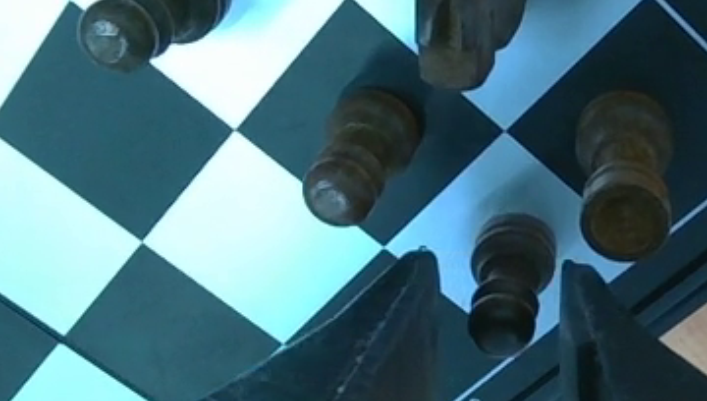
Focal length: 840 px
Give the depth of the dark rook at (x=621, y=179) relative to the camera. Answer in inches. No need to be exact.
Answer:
It's 5 in away.
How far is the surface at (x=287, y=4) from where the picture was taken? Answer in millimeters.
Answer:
The surface at (x=287, y=4) sits about 147 mm away.
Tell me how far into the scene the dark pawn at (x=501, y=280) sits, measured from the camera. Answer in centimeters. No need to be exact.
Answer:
Around 14 cm.
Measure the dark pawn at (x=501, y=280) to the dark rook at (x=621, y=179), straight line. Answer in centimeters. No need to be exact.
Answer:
That's roughly 3 cm.
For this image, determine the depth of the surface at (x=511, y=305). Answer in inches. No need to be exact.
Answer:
The depth is 5 in.
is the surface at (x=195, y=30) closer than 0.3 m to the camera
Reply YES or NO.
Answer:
YES
